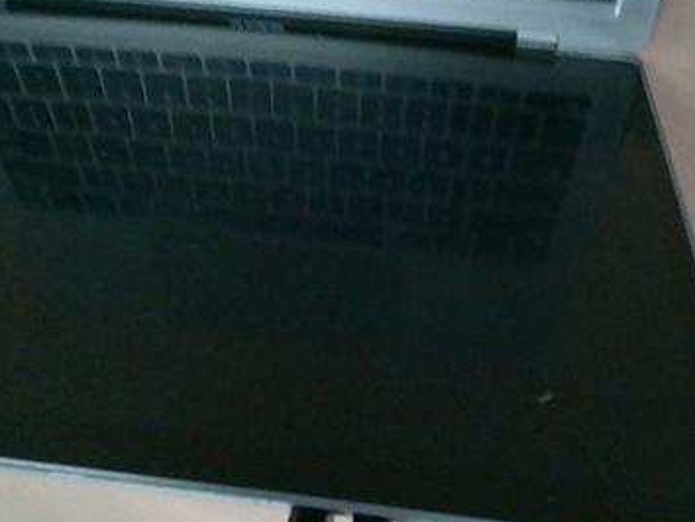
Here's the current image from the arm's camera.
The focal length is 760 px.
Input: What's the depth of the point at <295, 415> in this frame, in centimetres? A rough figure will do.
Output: The point at <295, 415> sits about 16 centimetres away.
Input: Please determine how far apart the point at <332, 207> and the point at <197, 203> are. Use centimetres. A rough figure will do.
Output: My estimate is 4 centimetres.
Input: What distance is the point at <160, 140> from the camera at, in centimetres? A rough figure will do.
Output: That's 23 centimetres.
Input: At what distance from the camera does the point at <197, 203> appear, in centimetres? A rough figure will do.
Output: Roughly 21 centimetres.
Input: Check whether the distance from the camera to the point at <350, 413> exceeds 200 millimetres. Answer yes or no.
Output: no
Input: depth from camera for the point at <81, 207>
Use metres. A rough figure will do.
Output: I'd estimate 0.21 metres.
